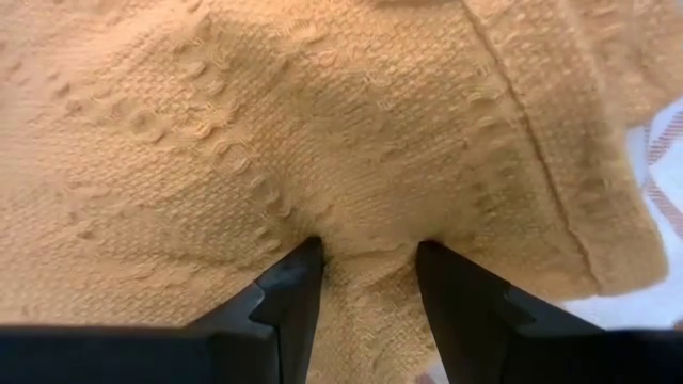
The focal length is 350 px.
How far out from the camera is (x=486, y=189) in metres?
0.094

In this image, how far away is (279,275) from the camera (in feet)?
0.241

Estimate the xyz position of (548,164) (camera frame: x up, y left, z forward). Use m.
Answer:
(0.007, -0.055, 0.092)

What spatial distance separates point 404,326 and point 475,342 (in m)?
0.039

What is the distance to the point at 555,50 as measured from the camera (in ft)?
0.280

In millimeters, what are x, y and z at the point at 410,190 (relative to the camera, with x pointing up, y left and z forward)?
(1, -19, 97)

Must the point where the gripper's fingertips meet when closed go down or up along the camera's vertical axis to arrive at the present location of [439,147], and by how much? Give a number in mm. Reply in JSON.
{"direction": "up", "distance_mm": 30}

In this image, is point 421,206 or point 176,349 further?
point 421,206

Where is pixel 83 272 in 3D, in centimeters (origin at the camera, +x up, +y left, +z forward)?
(-2.4, 7.8, 10.5)

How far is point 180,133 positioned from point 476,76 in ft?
0.264

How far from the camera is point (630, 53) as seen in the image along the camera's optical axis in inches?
3.49

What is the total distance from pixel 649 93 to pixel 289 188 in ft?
0.325

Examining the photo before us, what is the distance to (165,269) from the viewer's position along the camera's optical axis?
0.105 metres

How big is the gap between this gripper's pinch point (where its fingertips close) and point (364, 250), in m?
0.008

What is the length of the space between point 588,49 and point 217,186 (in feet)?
0.339

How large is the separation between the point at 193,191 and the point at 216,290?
1.26 inches

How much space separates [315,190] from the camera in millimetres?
100

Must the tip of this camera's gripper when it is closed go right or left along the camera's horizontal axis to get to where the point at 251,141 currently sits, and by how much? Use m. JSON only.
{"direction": "left", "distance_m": 0.036}

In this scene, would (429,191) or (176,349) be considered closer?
(176,349)

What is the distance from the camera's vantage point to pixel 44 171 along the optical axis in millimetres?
99

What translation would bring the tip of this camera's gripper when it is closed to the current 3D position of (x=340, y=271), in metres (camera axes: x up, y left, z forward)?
(-0.005, 0.011, -0.006)

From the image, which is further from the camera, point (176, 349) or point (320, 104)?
point (320, 104)

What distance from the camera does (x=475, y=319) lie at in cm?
7.0

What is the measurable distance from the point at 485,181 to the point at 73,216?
11.9 cm

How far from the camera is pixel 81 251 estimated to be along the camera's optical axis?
0.339 ft
